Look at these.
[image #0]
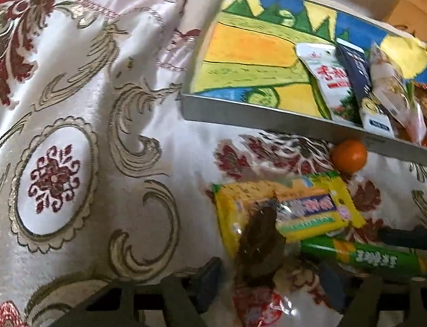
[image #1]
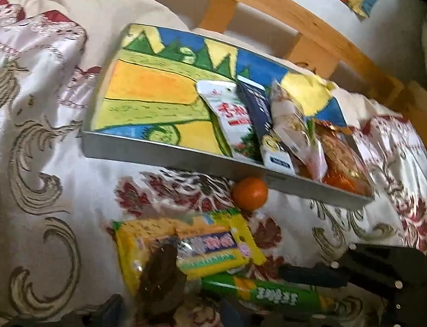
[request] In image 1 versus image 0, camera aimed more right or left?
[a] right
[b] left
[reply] a
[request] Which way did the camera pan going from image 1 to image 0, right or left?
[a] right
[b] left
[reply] b
